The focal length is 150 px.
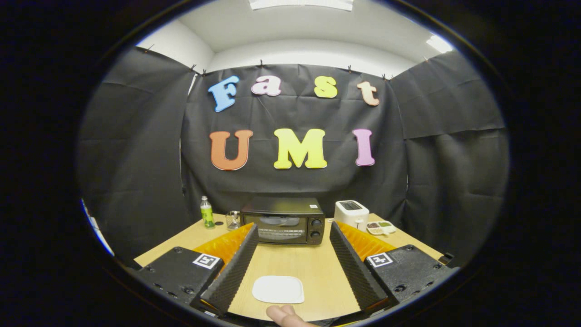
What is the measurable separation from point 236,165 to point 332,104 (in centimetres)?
86.5

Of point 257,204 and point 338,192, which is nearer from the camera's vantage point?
point 257,204

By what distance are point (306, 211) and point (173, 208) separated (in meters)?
0.939

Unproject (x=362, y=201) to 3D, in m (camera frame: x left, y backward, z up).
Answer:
(-0.495, -0.974, -0.262)

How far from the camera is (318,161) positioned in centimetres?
97.6

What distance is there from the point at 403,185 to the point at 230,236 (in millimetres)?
1269

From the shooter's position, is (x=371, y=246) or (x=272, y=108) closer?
(x=371, y=246)

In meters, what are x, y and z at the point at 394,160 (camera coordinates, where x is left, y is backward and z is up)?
(-0.785, -0.967, 0.083)

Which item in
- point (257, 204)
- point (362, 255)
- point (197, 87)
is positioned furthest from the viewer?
point (197, 87)

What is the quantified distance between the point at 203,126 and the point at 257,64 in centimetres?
80.1

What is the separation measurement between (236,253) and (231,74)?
144.6 cm

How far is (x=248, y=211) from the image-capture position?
533 mm

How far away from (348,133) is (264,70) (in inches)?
36.92

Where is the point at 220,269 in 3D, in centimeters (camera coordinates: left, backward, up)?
(4.4, -6.1, -6.8)

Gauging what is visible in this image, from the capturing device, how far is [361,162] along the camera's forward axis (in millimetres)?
969

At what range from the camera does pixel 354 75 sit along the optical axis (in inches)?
39.14

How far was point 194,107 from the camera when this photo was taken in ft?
2.968

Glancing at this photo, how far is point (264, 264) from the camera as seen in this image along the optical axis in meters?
0.425

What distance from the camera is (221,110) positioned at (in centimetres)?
95.8

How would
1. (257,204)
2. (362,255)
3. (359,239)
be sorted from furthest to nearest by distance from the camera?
(257,204) → (359,239) → (362,255)

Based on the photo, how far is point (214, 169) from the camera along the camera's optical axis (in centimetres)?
92.2

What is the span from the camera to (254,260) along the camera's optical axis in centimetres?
44.1
